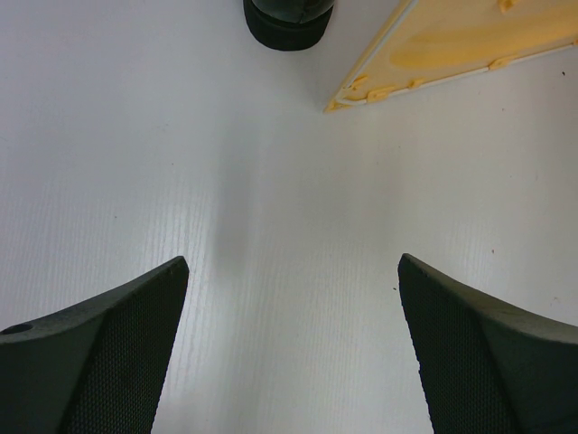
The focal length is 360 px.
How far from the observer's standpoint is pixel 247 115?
0.991 ft

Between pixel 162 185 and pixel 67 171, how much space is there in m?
0.07

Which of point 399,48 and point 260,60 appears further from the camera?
point 260,60

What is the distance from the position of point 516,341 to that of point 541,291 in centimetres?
34.2

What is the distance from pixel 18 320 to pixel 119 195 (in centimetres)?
12.2

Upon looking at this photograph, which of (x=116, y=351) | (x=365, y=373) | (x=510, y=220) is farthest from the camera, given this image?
(x=510, y=220)

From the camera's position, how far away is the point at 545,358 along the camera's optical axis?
0.198 feet

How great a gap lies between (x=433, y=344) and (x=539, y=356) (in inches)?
2.02

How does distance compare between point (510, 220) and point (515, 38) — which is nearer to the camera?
point (515, 38)

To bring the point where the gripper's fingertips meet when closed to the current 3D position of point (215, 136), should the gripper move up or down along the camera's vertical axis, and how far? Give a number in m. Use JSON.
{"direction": "up", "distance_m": 0.088}

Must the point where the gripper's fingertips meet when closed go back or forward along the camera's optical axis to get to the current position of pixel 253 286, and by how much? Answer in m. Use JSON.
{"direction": "forward", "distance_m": 0.151}

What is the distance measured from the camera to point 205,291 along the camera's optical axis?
294 mm

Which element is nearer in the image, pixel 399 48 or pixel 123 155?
pixel 399 48

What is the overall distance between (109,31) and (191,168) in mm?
129

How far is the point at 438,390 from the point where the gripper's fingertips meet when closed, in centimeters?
7.1

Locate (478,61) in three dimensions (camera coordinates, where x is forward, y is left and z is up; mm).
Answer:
(310, -163, 138)

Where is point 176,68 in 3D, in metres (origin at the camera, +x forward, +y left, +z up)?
(0.294, 0.098, 0.125)

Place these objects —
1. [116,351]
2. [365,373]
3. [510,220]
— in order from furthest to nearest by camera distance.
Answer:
1. [510,220]
2. [365,373]
3. [116,351]

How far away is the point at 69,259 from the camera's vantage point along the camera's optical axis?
0.28m

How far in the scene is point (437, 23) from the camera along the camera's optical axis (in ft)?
0.69

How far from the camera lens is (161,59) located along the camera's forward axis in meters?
0.29

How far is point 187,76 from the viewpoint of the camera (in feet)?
0.97

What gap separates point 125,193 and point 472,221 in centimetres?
31.0

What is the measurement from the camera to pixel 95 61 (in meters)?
0.28

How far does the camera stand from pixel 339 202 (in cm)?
31.3

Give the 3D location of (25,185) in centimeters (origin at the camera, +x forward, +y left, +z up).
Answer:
(27.4, 21.0, 2.6)

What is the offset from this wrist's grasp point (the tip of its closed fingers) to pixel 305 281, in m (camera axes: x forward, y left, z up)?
(0.158, -0.012, -0.036)
